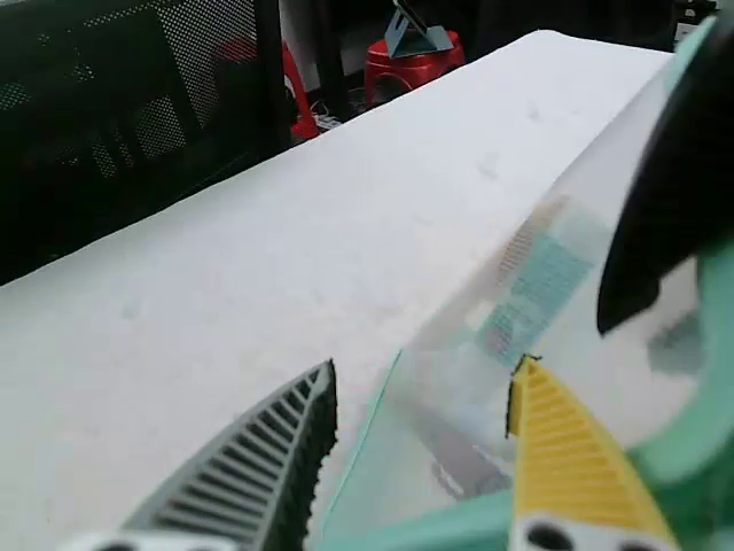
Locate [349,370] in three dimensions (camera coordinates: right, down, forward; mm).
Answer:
(-12, 57, 313)

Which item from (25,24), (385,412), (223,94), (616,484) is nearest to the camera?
(616,484)

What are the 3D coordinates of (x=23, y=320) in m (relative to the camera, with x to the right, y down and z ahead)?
(-0.258, 0.033, 0.388)

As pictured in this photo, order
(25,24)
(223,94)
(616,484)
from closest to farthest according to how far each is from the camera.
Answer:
(616,484), (25,24), (223,94)

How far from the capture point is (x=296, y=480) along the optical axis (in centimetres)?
9.5

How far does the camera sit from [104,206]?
61.3 cm

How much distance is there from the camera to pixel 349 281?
0.373m

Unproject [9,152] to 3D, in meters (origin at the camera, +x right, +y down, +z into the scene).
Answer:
(-0.359, -0.124, 0.518)

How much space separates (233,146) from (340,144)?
23.5 cm

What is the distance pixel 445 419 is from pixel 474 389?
0.081ft

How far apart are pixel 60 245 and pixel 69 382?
0.326 m

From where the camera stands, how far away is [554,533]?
74 millimetres

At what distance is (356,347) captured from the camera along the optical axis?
32.6 centimetres

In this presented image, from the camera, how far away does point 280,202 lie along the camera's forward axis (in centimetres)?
45.7

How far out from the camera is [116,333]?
14.33 inches

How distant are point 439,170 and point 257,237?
0.177m

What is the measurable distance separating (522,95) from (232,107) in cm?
35.9

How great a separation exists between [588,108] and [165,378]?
47.9 centimetres

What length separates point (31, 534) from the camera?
0.264m

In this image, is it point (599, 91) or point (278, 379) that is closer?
point (278, 379)

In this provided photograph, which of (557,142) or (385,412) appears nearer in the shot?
(385,412)

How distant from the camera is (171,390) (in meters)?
0.320
